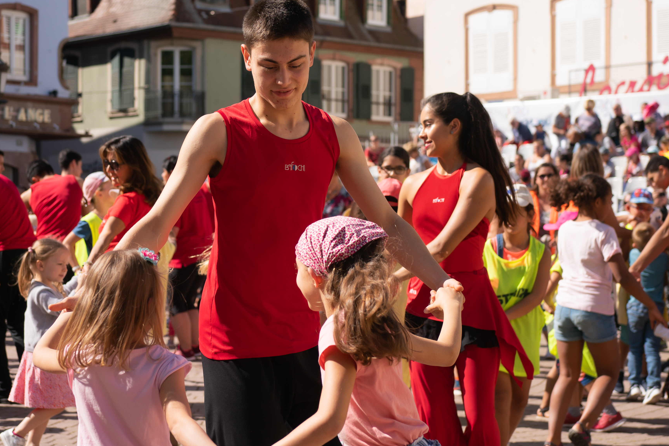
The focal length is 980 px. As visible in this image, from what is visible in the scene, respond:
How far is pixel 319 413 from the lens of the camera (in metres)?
2.93

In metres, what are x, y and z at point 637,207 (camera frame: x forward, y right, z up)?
(8.72, 2.70, 0.14)

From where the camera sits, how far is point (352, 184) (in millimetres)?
3577

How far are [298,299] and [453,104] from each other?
199 cm

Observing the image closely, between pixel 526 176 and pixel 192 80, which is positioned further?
pixel 192 80

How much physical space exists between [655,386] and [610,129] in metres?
14.1

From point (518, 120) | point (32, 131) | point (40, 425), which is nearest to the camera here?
point (40, 425)

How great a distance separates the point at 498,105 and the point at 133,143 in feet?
65.3

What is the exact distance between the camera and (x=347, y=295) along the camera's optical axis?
300cm

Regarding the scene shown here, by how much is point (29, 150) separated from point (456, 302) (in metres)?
29.3

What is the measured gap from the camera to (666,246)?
6.73 meters

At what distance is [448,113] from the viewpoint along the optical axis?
494 cm

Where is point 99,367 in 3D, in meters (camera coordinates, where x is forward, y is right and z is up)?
(3.11, -0.74, -0.45)

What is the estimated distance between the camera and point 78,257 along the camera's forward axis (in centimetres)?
968

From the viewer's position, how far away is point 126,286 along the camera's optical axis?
10.2ft

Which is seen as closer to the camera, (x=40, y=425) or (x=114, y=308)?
(x=114, y=308)

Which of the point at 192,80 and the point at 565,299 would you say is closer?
the point at 565,299

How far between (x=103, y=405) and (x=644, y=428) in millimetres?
5337

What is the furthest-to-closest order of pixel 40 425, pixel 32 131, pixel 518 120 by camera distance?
pixel 32 131, pixel 518 120, pixel 40 425

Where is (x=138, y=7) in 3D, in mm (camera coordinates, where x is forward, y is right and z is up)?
(36190, -7263, 7980)

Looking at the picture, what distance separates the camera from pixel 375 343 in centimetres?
299

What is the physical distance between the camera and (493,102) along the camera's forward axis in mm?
27706

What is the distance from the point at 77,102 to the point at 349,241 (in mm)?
31440
